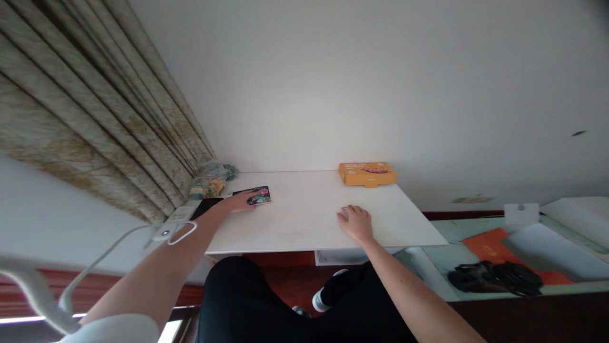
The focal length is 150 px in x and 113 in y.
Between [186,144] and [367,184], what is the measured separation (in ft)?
2.49

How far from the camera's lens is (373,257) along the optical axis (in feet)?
1.20

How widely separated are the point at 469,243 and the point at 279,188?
915 mm

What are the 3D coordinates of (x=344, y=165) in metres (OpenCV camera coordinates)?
(0.204, -0.043, 0.718)

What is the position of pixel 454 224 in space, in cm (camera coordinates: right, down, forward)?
(79.7, 36.6, 77.4)

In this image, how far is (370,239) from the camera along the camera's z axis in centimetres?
40.0

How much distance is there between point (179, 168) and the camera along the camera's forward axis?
543 mm

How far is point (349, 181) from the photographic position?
0.65 metres

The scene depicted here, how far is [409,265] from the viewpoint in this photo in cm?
68.3

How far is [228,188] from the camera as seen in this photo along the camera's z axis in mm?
685

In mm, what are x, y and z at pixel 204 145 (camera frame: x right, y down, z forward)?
(-412, -150, 625)

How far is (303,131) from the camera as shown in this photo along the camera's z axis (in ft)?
3.95

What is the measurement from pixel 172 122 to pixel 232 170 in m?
0.33

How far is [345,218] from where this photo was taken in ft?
1.60

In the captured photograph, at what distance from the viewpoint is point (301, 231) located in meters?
0.46

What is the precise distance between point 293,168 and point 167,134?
0.82 meters

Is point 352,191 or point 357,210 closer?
point 357,210

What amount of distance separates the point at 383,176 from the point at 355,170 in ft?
0.41

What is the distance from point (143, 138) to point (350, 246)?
68.6 centimetres

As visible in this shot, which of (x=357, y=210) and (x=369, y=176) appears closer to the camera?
(x=357, y=210)
